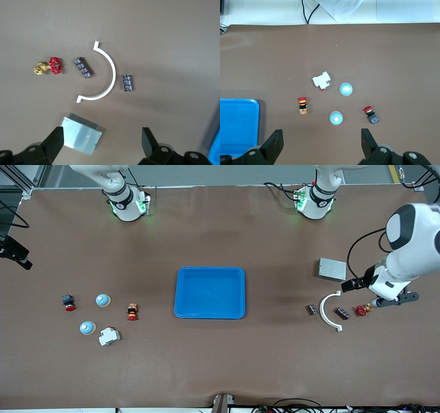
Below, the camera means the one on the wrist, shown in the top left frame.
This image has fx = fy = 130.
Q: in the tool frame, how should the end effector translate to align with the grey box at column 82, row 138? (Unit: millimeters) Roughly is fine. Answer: Left 84 millimetres, down 140 millimetres.
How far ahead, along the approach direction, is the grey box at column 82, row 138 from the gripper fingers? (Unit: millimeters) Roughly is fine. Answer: ~259 millimetres.
